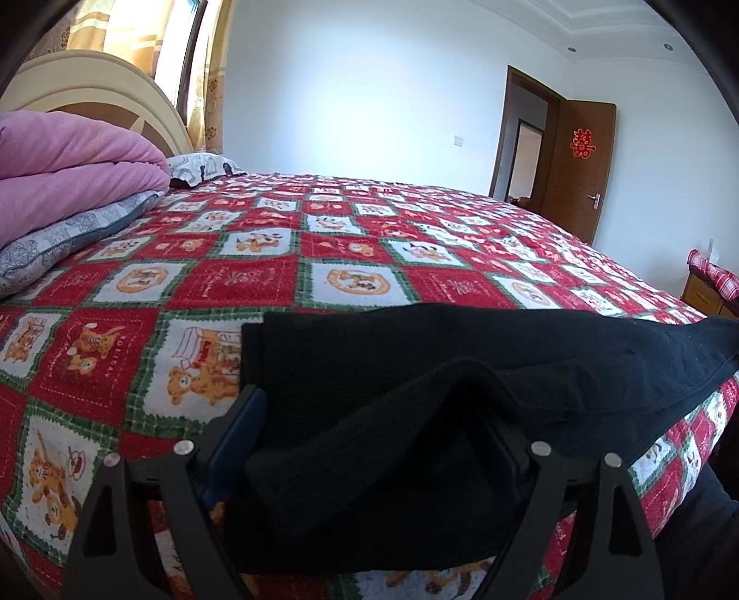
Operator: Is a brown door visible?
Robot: Yep.
